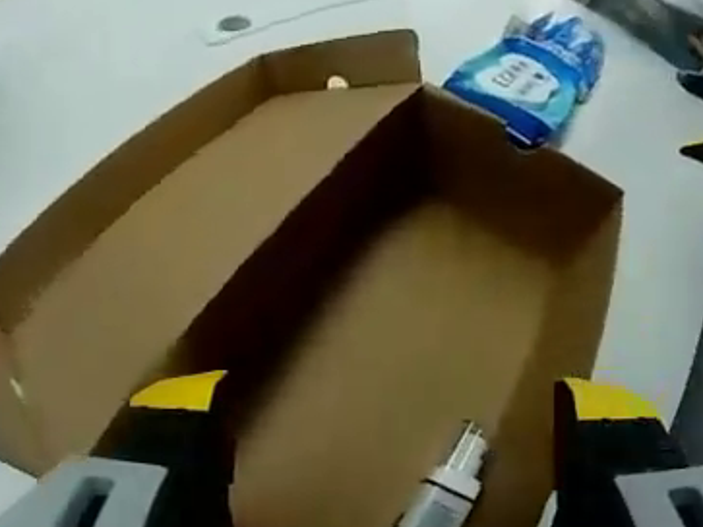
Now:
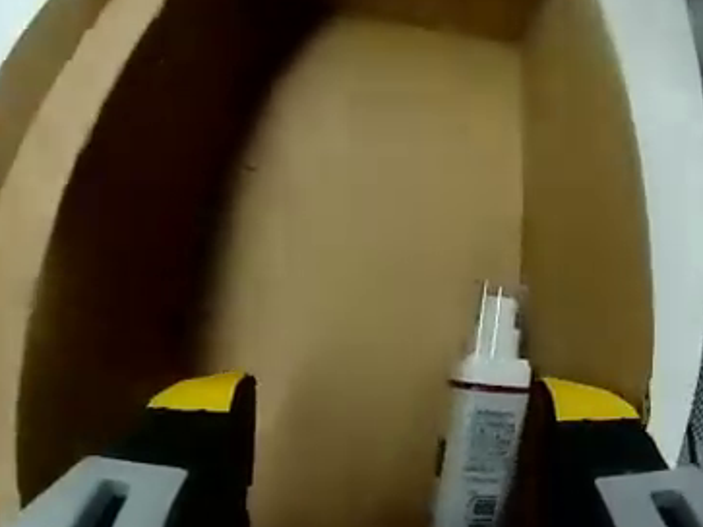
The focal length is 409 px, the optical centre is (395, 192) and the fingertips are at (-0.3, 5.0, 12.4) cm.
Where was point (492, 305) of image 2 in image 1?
[470, 439]
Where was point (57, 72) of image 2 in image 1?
[214, 135]
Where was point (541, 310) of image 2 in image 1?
[501, 455]
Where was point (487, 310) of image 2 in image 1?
[465, 441]
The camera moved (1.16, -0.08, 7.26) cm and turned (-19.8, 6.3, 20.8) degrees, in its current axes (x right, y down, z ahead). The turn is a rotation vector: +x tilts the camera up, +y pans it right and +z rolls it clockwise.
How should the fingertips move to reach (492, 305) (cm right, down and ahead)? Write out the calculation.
In image 1: (470, 439)
Lens distortion: too large to triangulate
Depth by eye: about 15.1 cm
Right of the camera: about 3.8 cm
Down from the camera: about 4.3 cm
From the fingertips = (right, down, depth) - fingertips = (3.8, 4.3, 15.1) - (-0.3, 5.0, 12.4) = (4.1, -0.7, 2.7) cm
Would closing now pinch that exact spot? no
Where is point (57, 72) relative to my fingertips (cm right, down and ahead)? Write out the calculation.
In image 1: (214, 135)
Lens distortion: too large to triangulate
Depth by eye: about 17.6 cm
Right of the camera: about -20.6 cm
Down from the camera: about -7.3 cm
From the fingertips = (right, down, depth) - fingertips = (-20.6, -7.3, 17.6) - (-0.3, 5.0, 12.4) = (-20.3, -12.3, 5.2) cm
Would closing now pinch that exact spot? no
